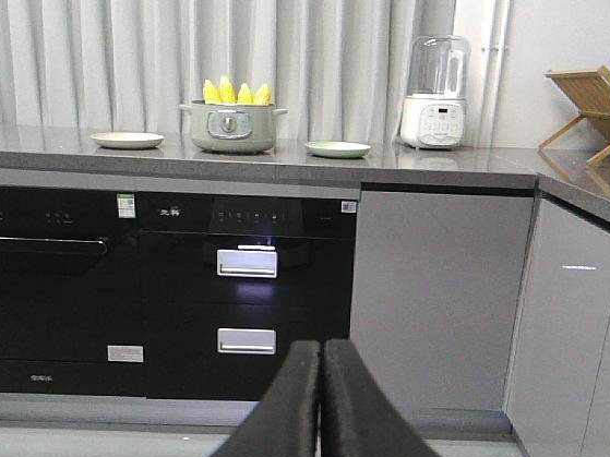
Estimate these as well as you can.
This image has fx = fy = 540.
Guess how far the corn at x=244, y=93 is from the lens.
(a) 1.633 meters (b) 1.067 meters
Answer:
(a)
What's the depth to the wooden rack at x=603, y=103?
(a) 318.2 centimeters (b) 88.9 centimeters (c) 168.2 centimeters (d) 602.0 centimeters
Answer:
(c)
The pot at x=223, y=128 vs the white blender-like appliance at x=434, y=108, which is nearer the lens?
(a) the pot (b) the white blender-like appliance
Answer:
(a)
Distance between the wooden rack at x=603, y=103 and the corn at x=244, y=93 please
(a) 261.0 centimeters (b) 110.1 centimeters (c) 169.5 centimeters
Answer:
(b)
